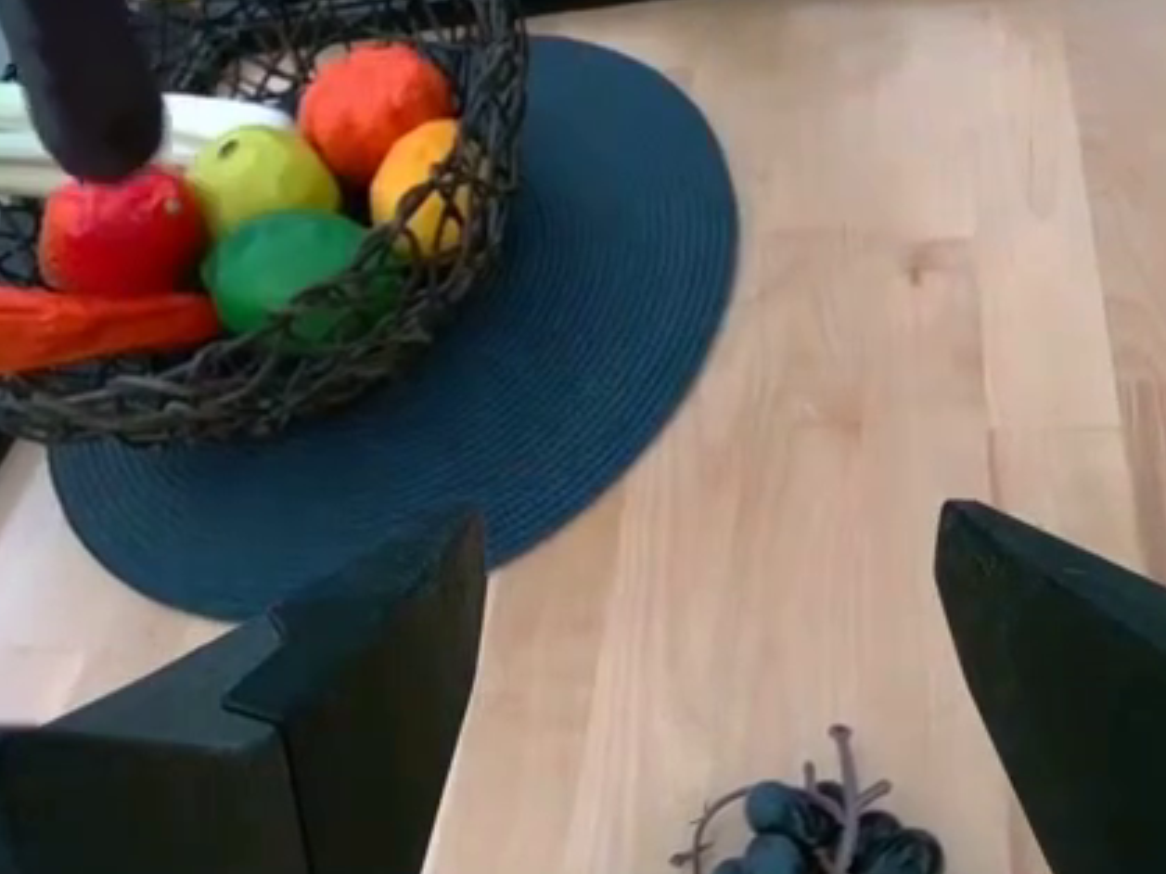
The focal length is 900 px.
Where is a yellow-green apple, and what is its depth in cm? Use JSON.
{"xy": [262, 171], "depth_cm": 42.6}
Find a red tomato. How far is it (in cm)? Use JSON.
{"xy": [118, 232], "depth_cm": 39.3}
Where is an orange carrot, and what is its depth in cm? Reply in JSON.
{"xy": [70, 327], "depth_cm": 38.8}
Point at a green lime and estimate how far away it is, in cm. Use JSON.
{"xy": [288, 268], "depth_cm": 38.3}
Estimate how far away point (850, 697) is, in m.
0.304
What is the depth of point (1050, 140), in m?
0.410
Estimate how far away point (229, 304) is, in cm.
39.1
